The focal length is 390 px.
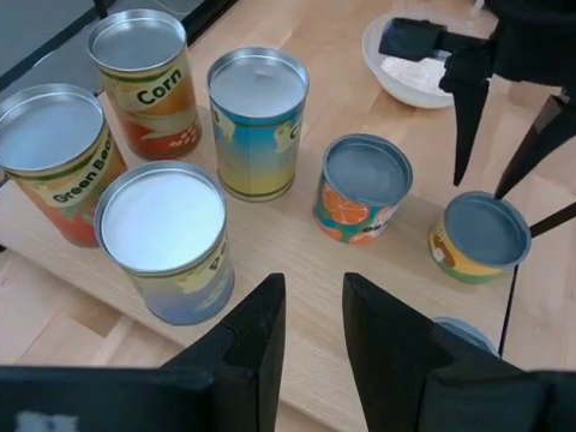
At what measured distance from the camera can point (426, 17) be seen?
0.498 metres

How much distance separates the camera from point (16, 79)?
1.676m

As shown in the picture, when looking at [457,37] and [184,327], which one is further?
[184,327]

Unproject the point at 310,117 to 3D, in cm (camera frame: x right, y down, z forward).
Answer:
(2.5, -11.4, 45.2)

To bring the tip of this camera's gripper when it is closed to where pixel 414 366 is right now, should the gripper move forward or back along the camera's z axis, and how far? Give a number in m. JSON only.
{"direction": "back", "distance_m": 0.047}

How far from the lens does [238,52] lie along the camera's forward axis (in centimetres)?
26.7

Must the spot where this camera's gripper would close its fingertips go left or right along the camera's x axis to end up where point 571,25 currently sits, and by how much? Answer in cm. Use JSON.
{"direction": "right", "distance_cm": 12.6}

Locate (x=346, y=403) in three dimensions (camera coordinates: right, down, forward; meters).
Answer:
(0.039, 0.127, 0.261)

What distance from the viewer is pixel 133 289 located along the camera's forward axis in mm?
280

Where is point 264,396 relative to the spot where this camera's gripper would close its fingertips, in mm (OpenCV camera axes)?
(-11, 10, -46)

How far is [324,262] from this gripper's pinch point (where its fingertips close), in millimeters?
204

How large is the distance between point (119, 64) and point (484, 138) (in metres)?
0.392

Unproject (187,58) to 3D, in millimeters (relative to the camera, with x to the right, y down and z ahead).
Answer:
(-74, -116, 282)

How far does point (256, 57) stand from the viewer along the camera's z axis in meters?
0.268

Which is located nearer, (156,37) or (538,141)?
(538,141)

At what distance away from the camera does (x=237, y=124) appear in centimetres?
25.0

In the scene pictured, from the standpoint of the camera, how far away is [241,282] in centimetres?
29.8

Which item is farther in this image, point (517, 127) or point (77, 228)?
point (517, 127)

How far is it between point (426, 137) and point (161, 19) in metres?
0.307

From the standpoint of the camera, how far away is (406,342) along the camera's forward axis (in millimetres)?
67

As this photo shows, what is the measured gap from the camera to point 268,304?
8.3 centimetres

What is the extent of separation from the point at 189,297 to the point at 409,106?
0.371 m

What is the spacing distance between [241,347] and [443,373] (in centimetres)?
3.1

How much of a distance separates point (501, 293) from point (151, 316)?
267mm

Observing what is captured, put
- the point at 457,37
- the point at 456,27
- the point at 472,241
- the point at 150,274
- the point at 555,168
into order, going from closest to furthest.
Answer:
the point at 150,274 → the point at 457,37 → the point at 472,241 → the point at 555,168 → the point at 456,27

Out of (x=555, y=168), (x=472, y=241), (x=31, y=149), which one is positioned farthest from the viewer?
(x=555, y=168)

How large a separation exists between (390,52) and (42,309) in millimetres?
331
